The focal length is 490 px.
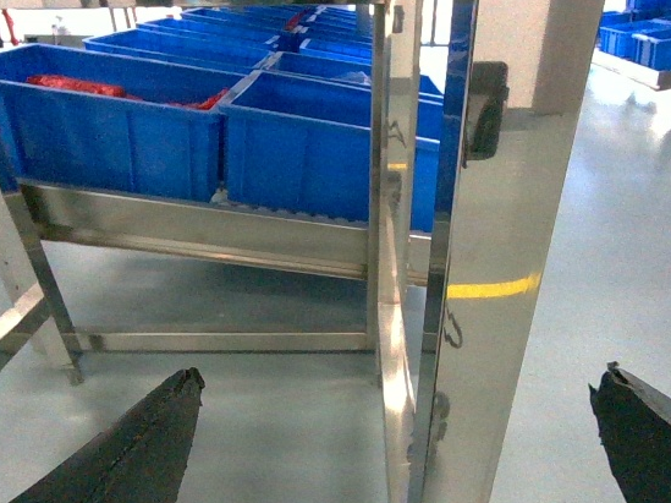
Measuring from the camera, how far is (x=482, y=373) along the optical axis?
0.703ft

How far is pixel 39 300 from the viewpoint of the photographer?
0.786 metres

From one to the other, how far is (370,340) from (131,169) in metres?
0.524

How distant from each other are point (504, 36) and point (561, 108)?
0.030 metres

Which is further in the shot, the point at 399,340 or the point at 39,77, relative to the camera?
the point at 39,77

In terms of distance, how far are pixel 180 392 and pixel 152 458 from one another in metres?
0.014

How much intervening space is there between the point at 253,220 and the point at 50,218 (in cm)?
35.9

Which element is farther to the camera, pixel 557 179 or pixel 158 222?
pixel 158 222

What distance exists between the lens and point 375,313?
34.04 inches

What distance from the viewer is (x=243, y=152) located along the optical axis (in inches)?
33.39

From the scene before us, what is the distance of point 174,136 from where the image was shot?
2.726ft

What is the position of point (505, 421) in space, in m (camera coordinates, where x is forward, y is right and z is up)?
(0.230, 0.082, -0.082)

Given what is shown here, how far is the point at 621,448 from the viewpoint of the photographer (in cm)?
8.6

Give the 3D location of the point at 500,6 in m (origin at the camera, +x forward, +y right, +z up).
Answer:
(0.146, 0.049, 0.073)

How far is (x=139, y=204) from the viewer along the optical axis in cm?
84.5

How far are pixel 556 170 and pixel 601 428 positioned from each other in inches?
3.97

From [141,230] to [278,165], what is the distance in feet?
0.878

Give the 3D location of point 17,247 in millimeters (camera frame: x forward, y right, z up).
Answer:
(761, -488, 5)

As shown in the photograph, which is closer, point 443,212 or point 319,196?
point 443,212

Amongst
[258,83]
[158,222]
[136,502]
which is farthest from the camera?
[258,83]

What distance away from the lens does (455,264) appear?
19.0 centimetres

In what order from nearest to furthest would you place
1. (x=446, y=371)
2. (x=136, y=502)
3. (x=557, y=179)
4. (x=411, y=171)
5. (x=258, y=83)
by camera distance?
(x=136, y=502), (x=557, y=179), (x=446, y=371), (x=411, y=171), (x=258, y=83)

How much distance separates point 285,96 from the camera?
1116 mm
